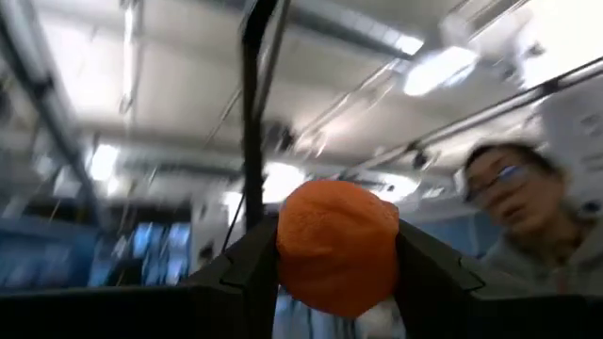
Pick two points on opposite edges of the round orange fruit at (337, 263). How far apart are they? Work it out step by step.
Real size ≈ 4.0 cm
Edge pixels: (337, 181), (337, 315)
Size in pixels = 315 − 181 = 134 px
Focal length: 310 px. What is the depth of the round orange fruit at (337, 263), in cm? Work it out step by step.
Depth = focal length × real size / size in pixels = 310 × 4.0 / 134 = 9.3 cm
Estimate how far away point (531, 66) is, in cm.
231.4
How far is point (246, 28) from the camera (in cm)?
68.1
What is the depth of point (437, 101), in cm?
351.0
